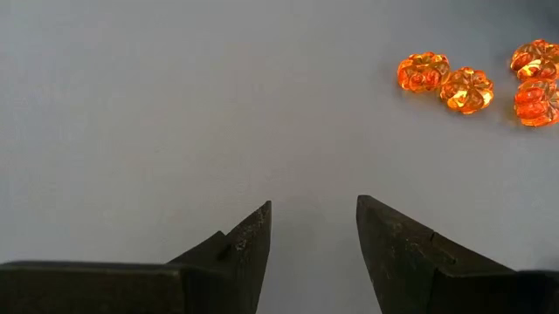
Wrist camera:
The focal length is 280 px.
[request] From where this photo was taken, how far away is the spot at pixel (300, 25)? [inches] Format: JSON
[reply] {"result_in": 6.7}
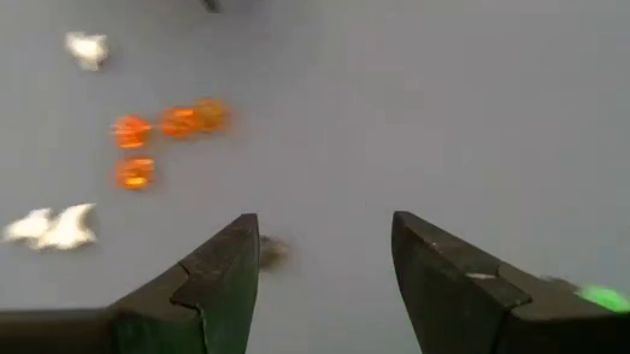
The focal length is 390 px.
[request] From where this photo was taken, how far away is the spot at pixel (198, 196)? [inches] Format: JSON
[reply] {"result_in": 10.0}
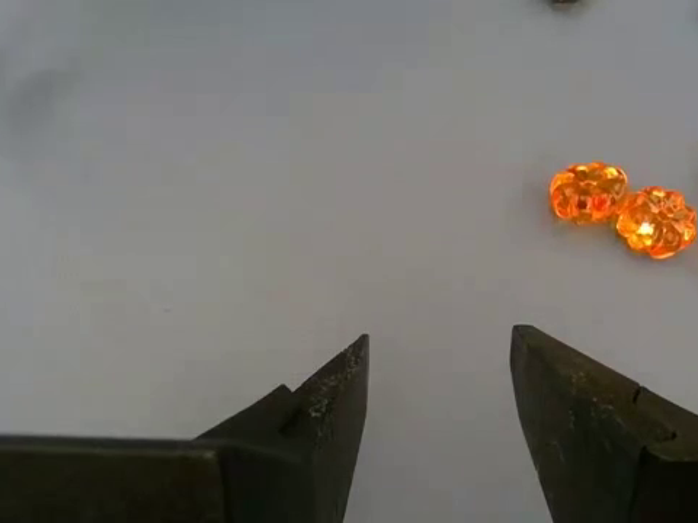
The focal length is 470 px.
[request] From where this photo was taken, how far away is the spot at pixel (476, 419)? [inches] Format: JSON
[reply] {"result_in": 5.4}
